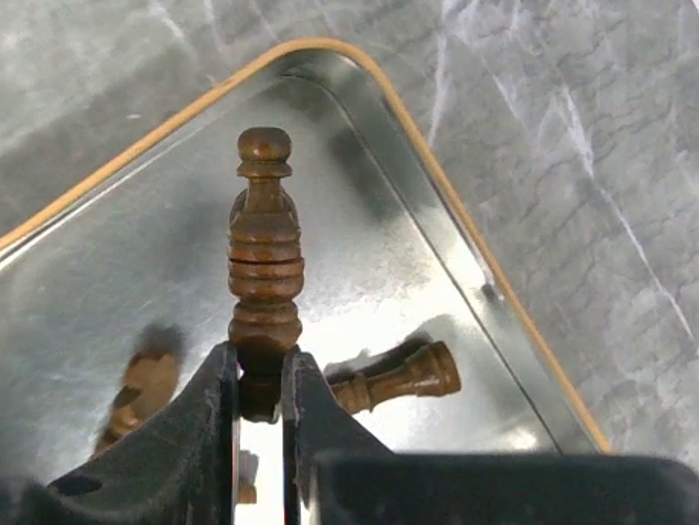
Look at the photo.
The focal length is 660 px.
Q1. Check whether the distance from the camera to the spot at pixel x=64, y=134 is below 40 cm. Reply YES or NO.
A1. YES

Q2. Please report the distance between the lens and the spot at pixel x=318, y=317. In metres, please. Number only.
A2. 0.22

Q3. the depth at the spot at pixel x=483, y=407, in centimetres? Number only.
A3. 24

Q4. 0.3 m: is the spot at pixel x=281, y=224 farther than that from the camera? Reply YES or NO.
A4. NO

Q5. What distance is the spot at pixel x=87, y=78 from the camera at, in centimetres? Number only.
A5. 20

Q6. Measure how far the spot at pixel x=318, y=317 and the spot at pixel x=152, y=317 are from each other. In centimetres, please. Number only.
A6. 5

